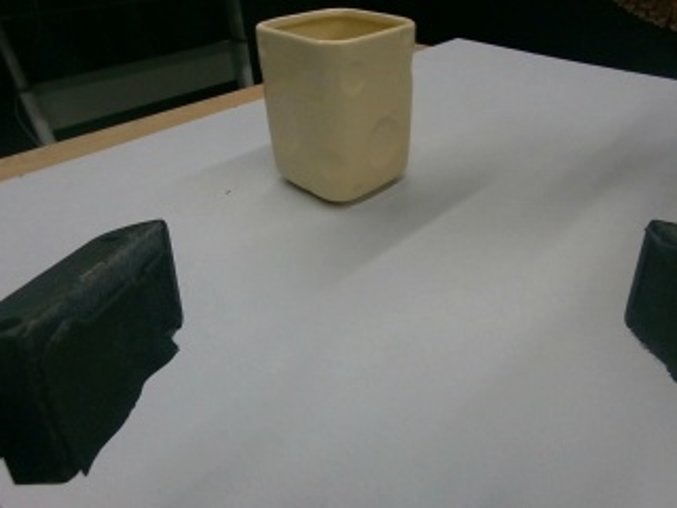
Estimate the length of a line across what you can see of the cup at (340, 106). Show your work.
Actual size ~ 9.8 cm
Opposite edges: (265, 106), (411, 106)
Size in pixels = 411 - 265 = 146 px
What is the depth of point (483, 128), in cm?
43.3
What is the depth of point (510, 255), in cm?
28.2
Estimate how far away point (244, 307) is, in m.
0.245
